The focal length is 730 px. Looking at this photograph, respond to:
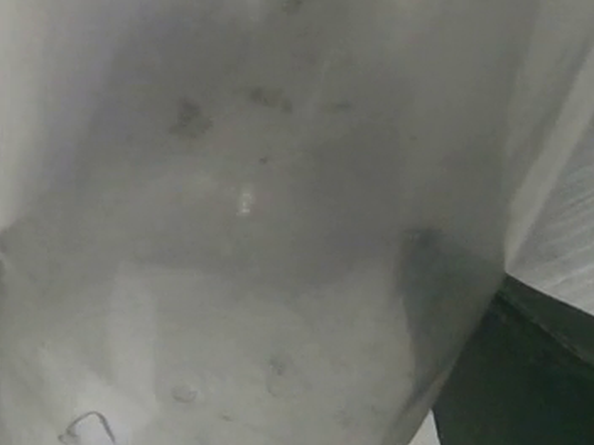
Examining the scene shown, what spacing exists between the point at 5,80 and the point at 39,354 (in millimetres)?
56

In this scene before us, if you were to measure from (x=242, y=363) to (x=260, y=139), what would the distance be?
4.7cm

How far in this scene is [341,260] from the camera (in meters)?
0.142

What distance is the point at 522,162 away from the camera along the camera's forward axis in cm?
13.9

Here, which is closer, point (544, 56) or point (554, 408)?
point (554, 408)

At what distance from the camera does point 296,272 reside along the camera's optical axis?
0.142 m

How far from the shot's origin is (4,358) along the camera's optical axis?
0.490 feet

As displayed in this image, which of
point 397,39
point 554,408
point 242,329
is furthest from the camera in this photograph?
point 242,329

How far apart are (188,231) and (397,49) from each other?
2.01 inches

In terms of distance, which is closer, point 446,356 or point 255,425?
point 446,356

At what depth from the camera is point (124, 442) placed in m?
0.153

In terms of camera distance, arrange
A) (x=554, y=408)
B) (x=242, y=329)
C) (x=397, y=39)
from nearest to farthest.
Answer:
(x=554, y=408) → (x=397, y=39) → (x=242, y=329)

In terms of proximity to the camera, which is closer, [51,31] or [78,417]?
[51,31]

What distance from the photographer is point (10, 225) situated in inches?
5.81

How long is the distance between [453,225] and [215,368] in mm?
54

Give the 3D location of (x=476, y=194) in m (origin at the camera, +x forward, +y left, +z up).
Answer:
(0.141, -0.033, 0.005)

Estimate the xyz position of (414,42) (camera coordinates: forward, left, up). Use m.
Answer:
(0.122, -0.019, 0.030)

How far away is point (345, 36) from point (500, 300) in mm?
48

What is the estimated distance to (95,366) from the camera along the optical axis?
0.148 m

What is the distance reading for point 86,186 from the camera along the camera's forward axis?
13.7 cm

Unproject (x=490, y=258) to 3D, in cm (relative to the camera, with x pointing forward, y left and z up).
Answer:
(15.2, -3.8, -0.7)

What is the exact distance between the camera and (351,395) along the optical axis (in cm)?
15.3

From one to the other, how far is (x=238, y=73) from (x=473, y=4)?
40 millimetres
